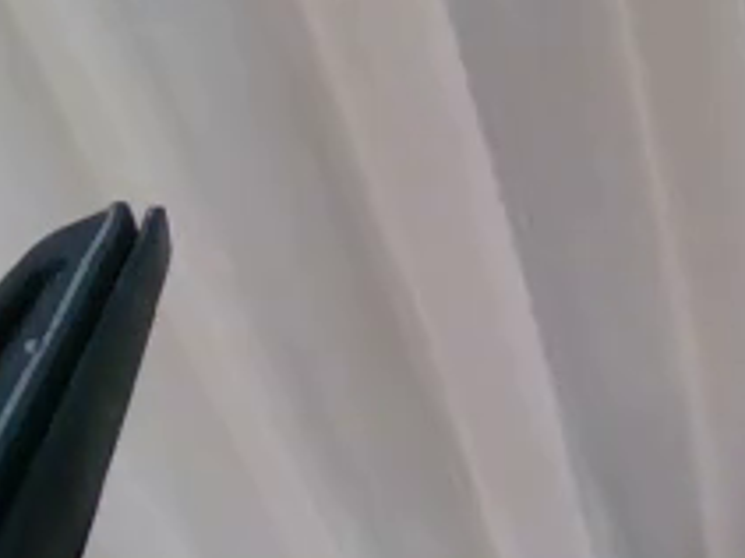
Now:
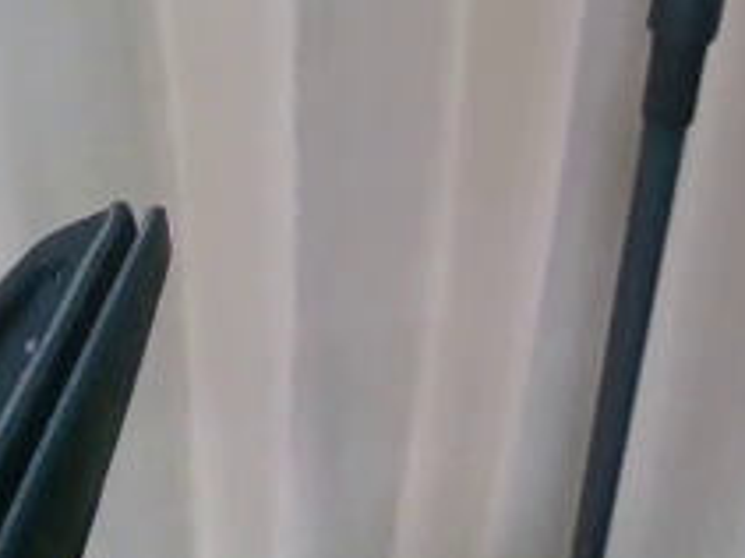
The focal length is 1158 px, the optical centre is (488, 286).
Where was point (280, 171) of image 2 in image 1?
[505, 278]
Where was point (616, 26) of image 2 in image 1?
out of view
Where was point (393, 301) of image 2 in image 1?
[646, 370]
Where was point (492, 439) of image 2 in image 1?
out of view
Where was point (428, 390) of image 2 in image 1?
[705, 445]
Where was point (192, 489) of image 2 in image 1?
out of view
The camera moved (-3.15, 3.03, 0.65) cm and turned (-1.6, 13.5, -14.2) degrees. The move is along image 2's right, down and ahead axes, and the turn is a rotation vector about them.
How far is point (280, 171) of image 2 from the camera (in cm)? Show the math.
Match in image 1: (505, 278)
Lens distortion: small
Corrected for the turn = (505, 278) rotated by (1.6, -13.5, 14.2) degrees = (236, 215)
Parallax in x = 236 - 280 = -44 px
Pixels from centre = 236 - 488 = -252 px
Depth = (focal length × move right - pixels from centre × move ahead) / parallax = (1158 × (-3.15) - (-252) × 0.65) / (-44) = (-3647.7 - (-163.8)) / (-44) = -3483.9 / (-44) = 79.2 cm
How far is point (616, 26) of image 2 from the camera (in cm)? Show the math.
Match in image 1: out of view, so can't triangulate
Depth ≈ 74.3 cm
